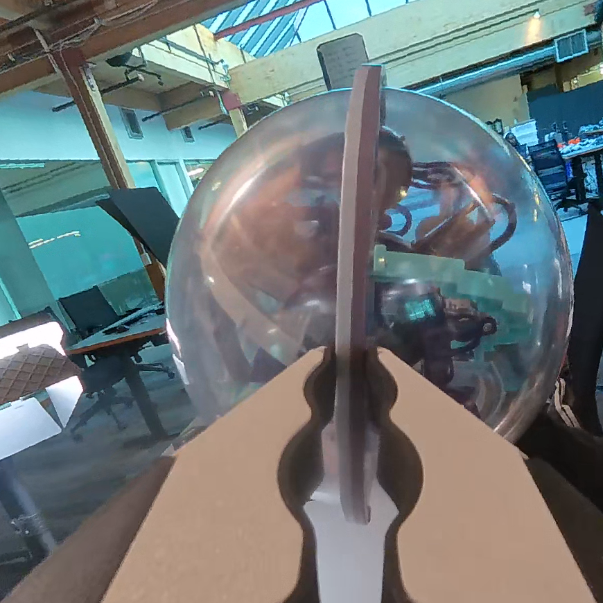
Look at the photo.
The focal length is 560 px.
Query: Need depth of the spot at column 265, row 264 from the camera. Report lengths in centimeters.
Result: around 16.4 cm
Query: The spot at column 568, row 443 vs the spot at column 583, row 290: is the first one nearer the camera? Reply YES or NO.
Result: YES
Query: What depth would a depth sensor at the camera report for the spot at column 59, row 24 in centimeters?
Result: around 575.6 cm
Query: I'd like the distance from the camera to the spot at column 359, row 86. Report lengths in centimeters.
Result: around 15.5 cm
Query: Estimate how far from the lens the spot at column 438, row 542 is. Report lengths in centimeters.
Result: around 7.3 cm
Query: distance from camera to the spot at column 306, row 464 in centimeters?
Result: around 9.9 cm
